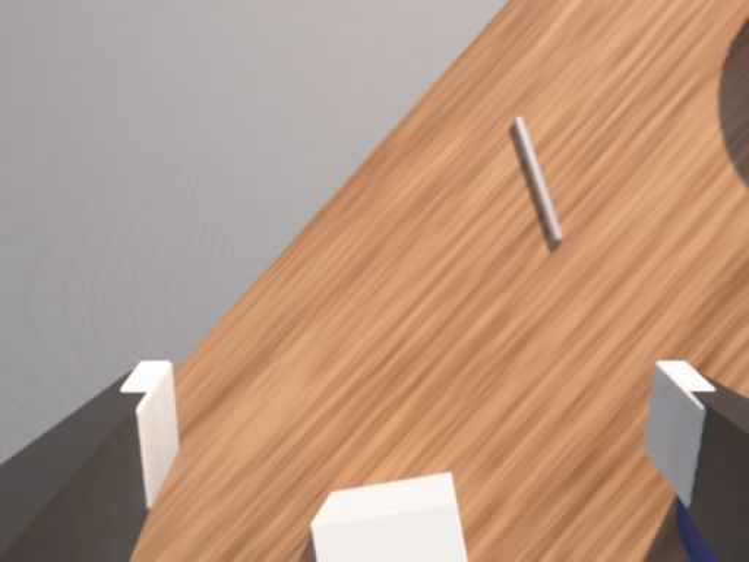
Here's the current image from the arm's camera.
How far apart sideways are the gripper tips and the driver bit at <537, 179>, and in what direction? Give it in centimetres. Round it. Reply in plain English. Laterally, the driver bit at <537, 179> lies away from the gripper tips by 5 cm right.
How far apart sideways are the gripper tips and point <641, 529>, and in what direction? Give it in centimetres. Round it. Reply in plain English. Laterally, point <641, 529> lies away from the gripper tips by 8 cm right.
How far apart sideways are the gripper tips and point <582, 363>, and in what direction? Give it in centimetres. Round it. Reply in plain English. Laterally, point <582, 363> lies away from the gripper tips by 6 cm right.
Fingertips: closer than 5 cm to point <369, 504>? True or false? False.
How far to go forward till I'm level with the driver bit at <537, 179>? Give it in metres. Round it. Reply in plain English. In the gripper's forward direction, the gap from the tips to the driver bit at <537, 179> measures 0.11 m.
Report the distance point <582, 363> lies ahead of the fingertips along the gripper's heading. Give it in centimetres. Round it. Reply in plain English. Looking down the gripper's axis, the fingertips are behind point <582, 363> by 9 cm.
